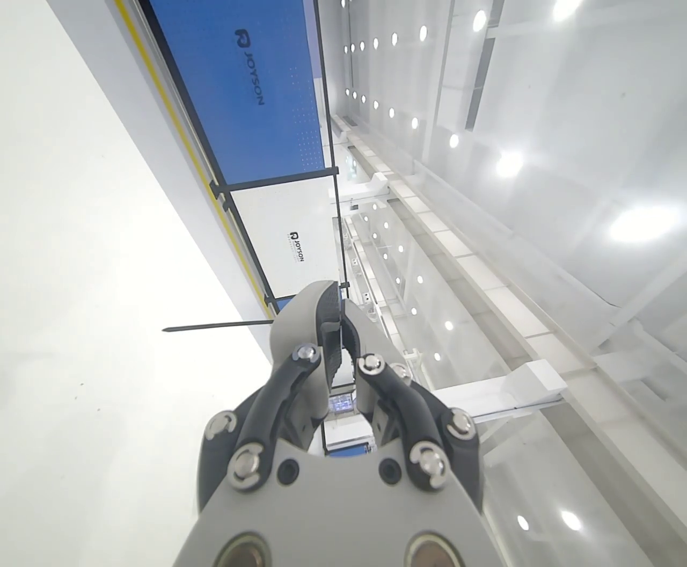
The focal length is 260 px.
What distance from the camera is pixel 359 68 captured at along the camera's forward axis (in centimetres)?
747.0

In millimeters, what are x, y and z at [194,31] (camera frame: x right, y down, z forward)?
(-922, -1691, 1482)

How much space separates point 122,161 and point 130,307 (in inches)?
7.16

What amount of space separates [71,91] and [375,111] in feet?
27.83

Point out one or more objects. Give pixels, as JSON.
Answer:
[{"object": "zip tie", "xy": [214, 325]}]

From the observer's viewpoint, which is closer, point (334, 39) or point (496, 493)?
point (496, 493)

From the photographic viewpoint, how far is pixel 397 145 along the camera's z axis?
242.27 inches

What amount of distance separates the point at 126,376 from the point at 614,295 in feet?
12.62

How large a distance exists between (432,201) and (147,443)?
586.2cm

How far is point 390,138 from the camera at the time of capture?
6.41 m

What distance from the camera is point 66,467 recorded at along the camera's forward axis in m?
0.18

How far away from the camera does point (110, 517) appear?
0.20 m

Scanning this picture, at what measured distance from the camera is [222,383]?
44.5cm

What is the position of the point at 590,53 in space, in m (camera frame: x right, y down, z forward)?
(2.617, -2.580, 2.357)

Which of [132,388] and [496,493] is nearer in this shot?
[132,388]

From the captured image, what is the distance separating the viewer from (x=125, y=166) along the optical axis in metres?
0.30

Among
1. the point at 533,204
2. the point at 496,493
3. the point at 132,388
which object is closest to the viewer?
the point at 132,388

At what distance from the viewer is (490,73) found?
3.64 meters
